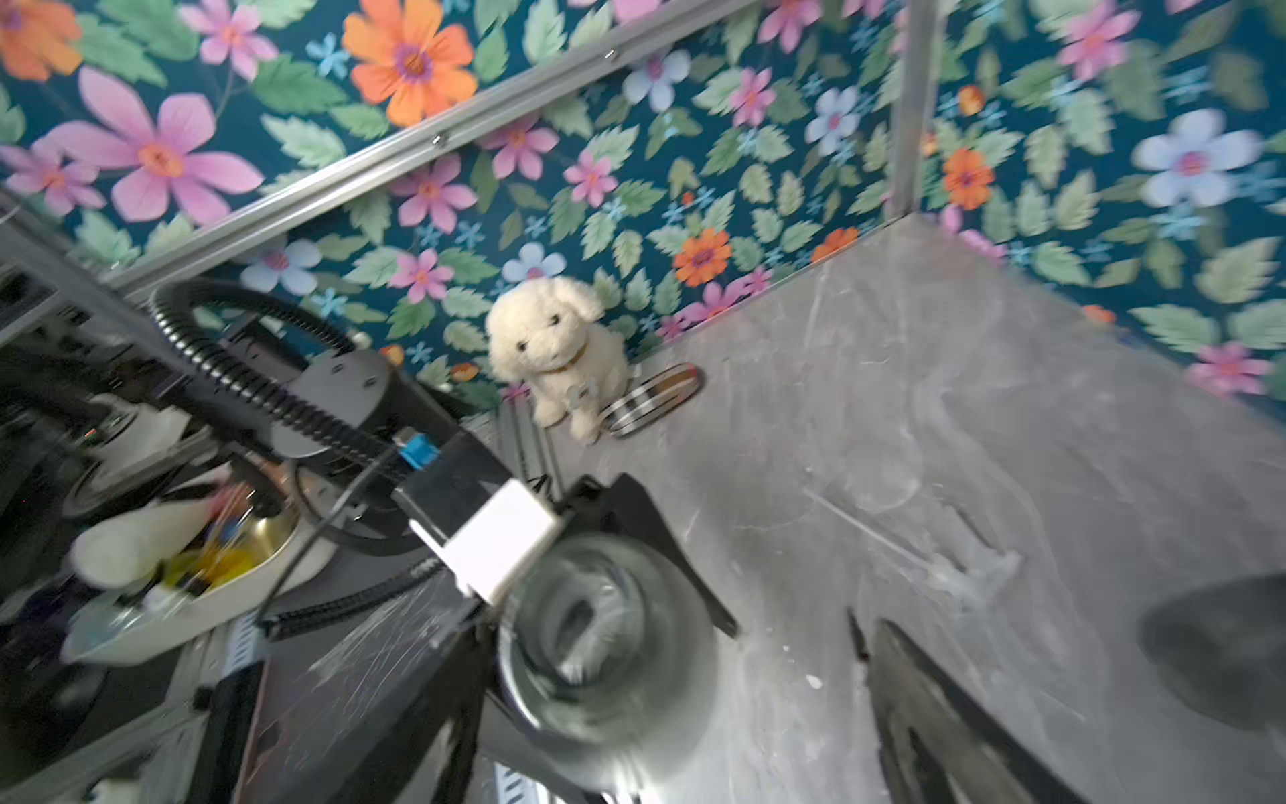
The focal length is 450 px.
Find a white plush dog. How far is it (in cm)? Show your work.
Pixel: (556, 349)
Edges: (509, 291), (607, 407)
Apparent size = √((607 - 509)² + (407 - 291)²) = 152 px
Physical size ≈ 20.8 cm
Depth = focal length × physical size / apparent size = 450 × 20.8 / 152 = 61.6 cm
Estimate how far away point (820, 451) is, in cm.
56.7
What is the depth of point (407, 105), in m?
0.477
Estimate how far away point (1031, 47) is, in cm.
51.8
